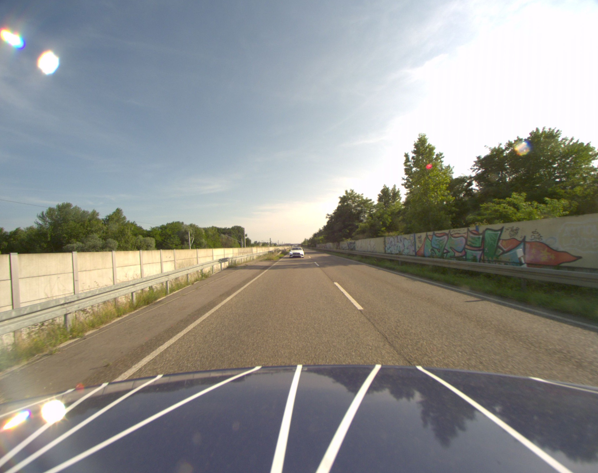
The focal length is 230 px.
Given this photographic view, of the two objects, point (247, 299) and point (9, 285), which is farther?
point (9, 285)

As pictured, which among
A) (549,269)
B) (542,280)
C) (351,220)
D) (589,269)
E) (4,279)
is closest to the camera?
(542,280)

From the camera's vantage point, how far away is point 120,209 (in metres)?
72.1

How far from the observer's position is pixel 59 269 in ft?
36.3

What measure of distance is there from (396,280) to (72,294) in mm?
15692

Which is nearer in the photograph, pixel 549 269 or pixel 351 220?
pixel 549 269

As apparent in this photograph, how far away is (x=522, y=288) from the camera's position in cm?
640

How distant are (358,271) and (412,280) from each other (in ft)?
14.0

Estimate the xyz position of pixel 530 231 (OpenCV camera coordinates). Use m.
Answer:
(8.44, -0.19, 8.45)

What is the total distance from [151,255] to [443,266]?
1938 centimetres

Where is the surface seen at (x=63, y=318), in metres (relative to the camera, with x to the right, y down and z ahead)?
(-4.22, 1.47, 4.13)

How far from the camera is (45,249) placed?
6481 cm

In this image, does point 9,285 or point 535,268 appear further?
point 9,285

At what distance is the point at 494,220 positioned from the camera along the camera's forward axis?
1844cm

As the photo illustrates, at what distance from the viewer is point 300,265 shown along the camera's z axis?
1969 centimetres

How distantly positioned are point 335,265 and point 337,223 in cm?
3871

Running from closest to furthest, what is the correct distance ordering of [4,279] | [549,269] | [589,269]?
[589,269], [549,269], [4,279]

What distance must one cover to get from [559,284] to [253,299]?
7.88 m

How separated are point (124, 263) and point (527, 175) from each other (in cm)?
3961

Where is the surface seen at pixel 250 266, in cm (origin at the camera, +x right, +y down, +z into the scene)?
(-376, 238, 1811)

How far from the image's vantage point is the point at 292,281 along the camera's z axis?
11038mm

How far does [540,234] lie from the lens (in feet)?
26.4

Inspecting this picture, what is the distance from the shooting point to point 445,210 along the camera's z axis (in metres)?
21.9
